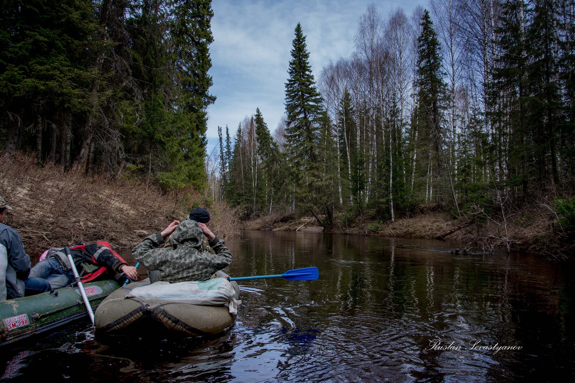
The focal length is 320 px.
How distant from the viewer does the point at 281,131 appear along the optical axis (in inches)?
1690

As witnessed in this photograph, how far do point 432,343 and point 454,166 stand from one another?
1889 cm

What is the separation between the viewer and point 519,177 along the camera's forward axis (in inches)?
493

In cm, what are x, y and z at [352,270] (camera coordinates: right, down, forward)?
(170, 207, 844)

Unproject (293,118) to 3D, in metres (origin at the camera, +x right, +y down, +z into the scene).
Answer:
(0.47, -5.45, 23.89)

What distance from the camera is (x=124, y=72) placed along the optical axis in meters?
14.4

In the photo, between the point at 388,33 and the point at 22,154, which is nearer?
the point at 22,154

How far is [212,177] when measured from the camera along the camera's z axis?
86.0ft

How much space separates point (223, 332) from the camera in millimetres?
4016

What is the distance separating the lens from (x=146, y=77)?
52.1ft

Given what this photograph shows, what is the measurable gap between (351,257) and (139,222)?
7.87 m

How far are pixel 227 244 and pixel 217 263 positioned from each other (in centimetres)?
1105

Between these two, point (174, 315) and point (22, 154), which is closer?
point (174, 315)

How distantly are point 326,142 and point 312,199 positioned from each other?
14.6 feet

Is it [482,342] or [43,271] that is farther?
[43,271]

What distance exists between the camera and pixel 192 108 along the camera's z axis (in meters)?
20.6

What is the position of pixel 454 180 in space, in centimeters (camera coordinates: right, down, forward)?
(974, -67, 1881)

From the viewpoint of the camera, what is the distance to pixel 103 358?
325cm

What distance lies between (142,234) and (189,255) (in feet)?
28.3

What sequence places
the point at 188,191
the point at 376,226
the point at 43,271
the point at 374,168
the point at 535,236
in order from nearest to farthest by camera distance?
the point at 43,271 < the point at 535,236 < the point at 188,191 < the point at 376,226 < the point at 374,168

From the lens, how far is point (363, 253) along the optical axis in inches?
476

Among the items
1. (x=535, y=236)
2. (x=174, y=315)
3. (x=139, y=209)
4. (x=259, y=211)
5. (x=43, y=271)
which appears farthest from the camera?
(x=259, y=211)

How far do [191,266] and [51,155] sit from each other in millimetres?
11448
